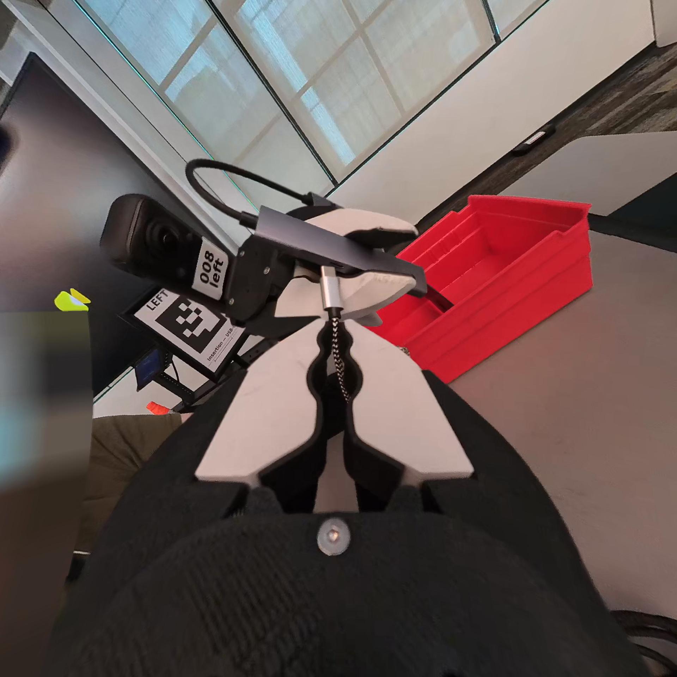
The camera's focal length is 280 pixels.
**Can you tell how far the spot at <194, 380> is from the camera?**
3141 millimetres

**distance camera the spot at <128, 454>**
382 millimetres

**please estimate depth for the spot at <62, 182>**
1173 millimetres

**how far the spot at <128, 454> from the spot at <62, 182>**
1415 millimetres

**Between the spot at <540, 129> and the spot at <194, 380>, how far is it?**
4027 millimetres

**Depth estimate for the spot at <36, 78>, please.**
1001 millimetres

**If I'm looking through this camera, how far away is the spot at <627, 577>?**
177 millimetres

